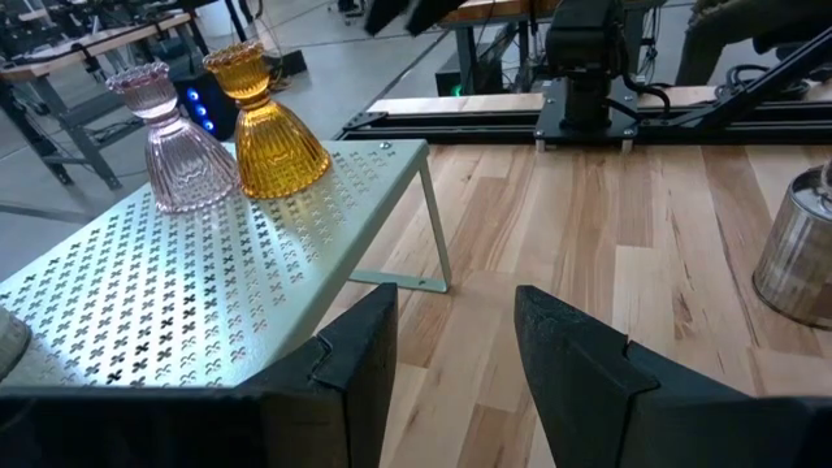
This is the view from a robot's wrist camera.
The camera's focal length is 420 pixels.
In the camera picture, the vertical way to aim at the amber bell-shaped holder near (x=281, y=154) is up.
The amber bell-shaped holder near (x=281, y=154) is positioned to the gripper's left.
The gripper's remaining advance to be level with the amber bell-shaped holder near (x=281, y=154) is 0.193m.
